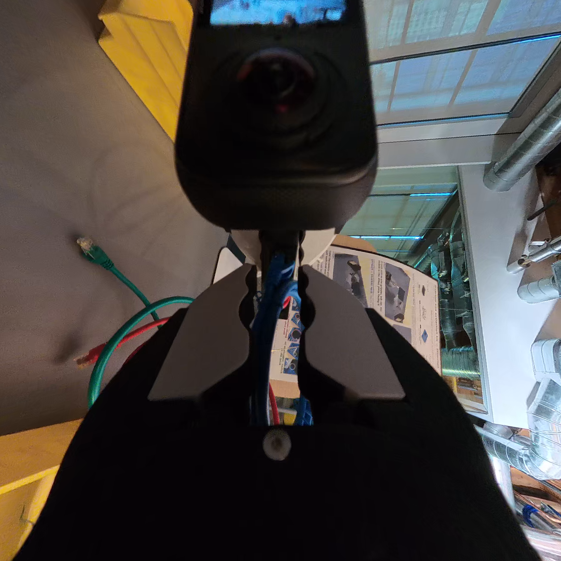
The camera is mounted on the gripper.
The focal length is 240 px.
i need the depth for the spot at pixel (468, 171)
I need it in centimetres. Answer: approx. 294.2 centimetres
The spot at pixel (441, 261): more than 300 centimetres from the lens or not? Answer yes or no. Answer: yes
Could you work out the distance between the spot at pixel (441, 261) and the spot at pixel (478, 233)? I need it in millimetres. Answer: approx. 1419 millimetres
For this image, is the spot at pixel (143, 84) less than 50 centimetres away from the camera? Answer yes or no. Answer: yes
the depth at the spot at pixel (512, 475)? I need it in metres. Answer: approx. 2.884 metres
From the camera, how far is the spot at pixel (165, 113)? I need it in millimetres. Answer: approx. 311 millimetres
